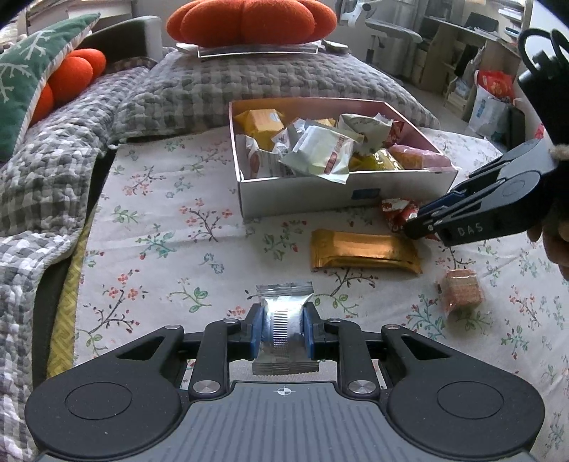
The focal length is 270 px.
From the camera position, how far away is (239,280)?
213 millimetres

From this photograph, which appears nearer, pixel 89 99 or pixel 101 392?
pixel 101 392

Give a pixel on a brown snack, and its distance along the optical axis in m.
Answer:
(460,293), 0.193 m

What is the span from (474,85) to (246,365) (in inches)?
81.48

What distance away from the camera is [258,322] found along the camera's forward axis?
113 millimetres

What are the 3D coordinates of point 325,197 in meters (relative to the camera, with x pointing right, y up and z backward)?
(0.039, 0.046, -0.253)

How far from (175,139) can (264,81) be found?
164mm

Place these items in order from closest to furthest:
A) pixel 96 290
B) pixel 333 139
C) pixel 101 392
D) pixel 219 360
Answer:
pixel 101 392 → pixel 219 360 → pixel 96 290 → pixel 333 139

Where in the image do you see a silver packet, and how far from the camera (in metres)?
(284, 316), 0.133 metres

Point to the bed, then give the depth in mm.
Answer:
(160, 220), 245 mm

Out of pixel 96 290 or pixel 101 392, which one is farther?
pixel 96 290

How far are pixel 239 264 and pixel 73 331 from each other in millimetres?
162

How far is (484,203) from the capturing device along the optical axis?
0.128 metres

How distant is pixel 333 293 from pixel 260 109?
254 mm

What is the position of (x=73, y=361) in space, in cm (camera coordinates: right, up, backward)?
(-16.8, -9.3, -14.5)

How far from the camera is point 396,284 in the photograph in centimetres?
22.0

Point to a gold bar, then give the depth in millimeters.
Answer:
[362, 250], 227 millimeters

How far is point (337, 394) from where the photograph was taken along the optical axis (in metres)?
0.057

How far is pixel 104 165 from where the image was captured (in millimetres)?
280

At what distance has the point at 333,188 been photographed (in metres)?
0.245

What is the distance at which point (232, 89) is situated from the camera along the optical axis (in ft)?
1.131
